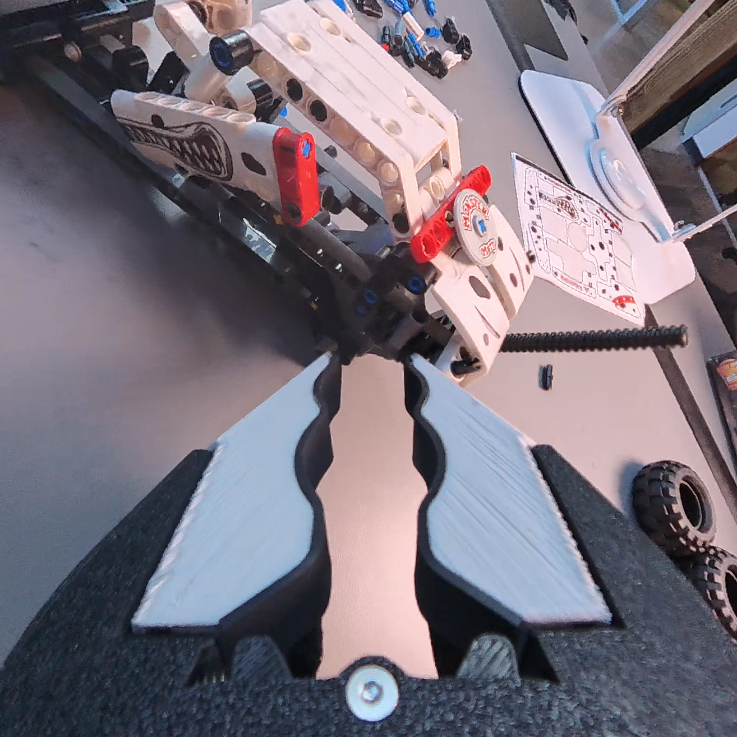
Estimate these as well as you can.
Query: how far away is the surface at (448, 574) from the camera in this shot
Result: 2.6in.
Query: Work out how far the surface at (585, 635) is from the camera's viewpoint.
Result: 2.3in.
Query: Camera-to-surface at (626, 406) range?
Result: 12.1in.
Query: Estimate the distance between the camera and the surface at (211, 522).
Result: 3.0in.
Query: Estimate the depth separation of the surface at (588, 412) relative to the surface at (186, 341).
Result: 4.5in.
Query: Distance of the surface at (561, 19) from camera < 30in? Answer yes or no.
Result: Yes.
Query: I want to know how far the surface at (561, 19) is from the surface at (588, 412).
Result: 18.6in.
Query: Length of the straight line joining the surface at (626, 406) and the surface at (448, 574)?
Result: 11.6in.
